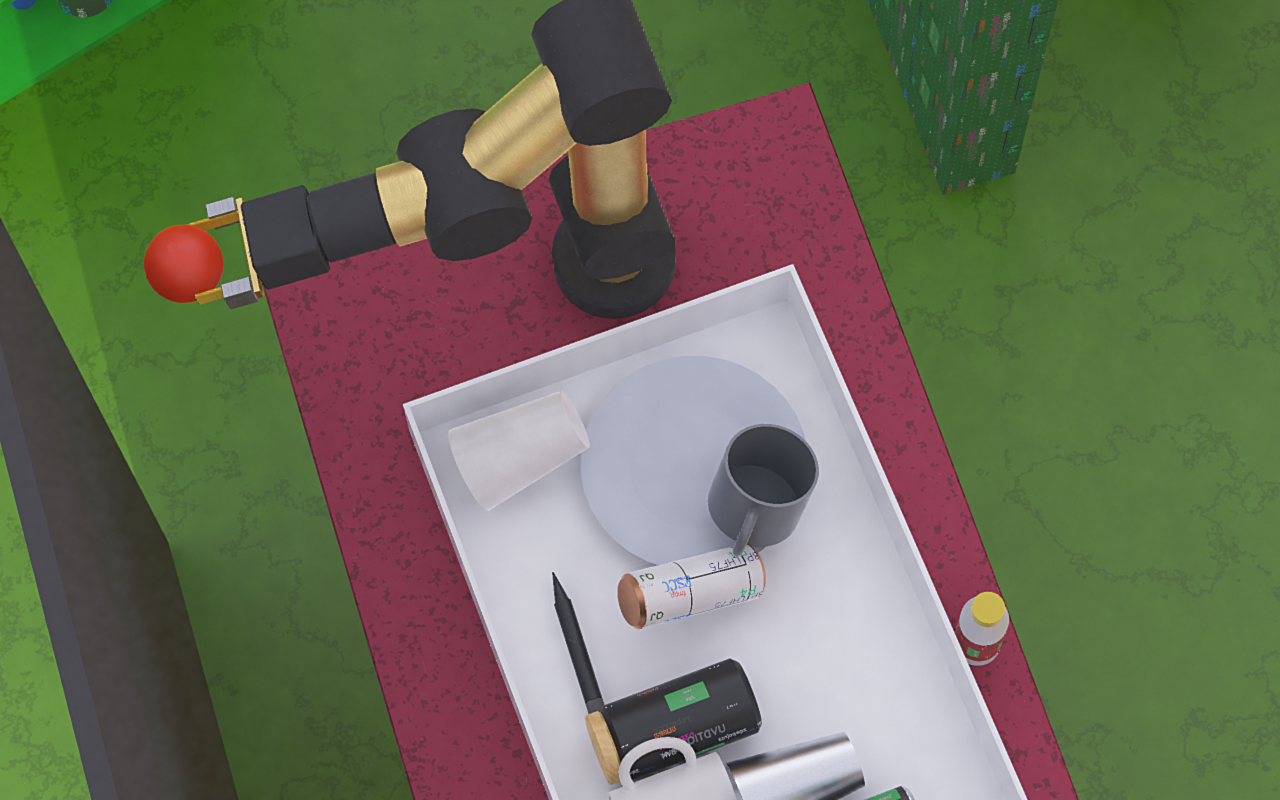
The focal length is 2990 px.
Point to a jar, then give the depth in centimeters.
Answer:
(679,713), 272.8 centimeters

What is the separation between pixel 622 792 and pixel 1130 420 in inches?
49.42

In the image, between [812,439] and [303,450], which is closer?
[812,439]

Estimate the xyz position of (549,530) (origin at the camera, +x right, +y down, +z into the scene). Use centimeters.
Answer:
(-8.7, 12.5, 287.0)

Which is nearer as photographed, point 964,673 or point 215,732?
point 964,673

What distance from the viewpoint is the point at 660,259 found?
2934 mm

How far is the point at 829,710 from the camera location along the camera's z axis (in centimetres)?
280.4

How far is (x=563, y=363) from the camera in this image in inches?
113.58

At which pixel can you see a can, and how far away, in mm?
(690, 586), 2759 mm

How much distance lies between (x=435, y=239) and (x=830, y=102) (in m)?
1.414

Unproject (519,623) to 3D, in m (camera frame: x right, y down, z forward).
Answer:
(-0.115, 0.212, 2.837)

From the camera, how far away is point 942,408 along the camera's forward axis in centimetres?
376.2

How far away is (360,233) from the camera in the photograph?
260.8 centimetres

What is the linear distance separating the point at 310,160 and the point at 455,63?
0.765 feet

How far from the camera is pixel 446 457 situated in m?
2.898

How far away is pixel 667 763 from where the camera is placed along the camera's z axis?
2.742 metres

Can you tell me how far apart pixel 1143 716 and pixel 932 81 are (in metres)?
0.826

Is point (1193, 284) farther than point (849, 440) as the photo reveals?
Yes

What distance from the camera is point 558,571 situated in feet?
9.368
